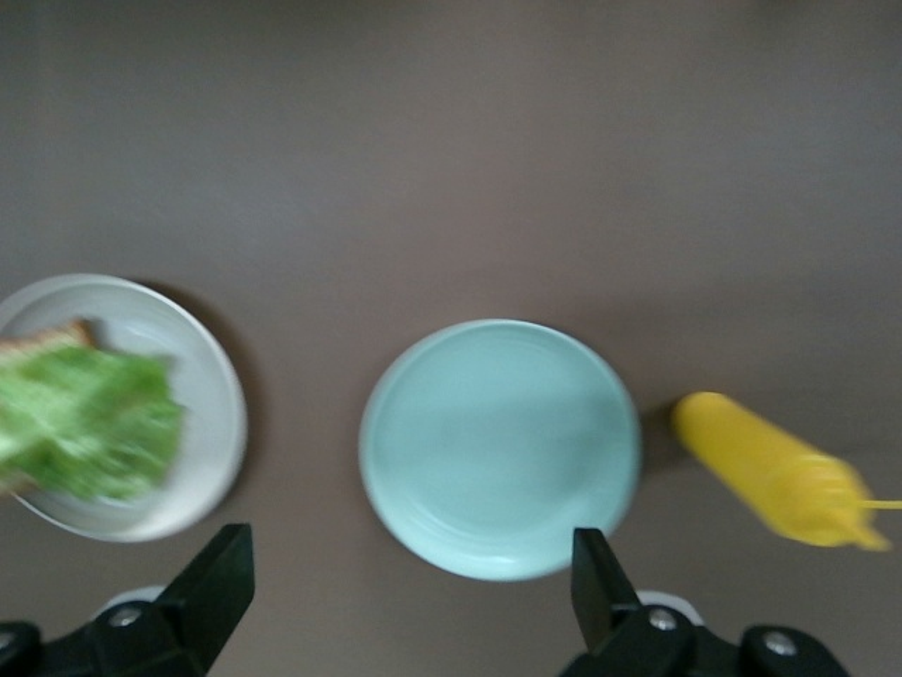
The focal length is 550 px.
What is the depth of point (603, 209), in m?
0.392
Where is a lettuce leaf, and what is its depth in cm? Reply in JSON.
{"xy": [89, 416], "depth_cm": 37.9}
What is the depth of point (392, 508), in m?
0.410
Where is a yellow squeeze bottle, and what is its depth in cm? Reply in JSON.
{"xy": [806, 494], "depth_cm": 27.0}
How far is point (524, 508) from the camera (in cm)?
42.4
